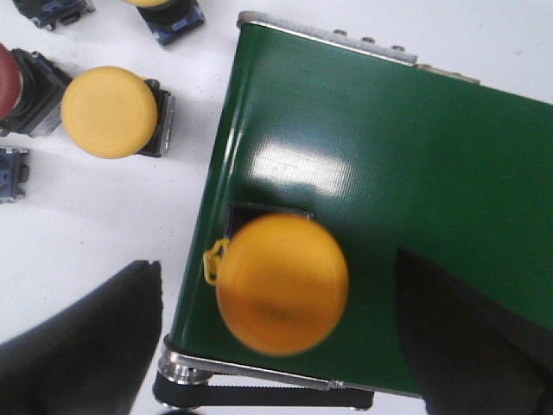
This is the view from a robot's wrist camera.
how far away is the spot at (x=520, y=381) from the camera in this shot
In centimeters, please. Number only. 7.1
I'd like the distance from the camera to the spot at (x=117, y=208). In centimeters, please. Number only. 25.3
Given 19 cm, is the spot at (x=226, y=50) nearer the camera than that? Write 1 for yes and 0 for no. 0
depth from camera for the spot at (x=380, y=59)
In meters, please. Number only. 0.188
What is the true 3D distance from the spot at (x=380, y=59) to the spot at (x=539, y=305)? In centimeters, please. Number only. 14.2
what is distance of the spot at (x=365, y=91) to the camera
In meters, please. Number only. 0.190
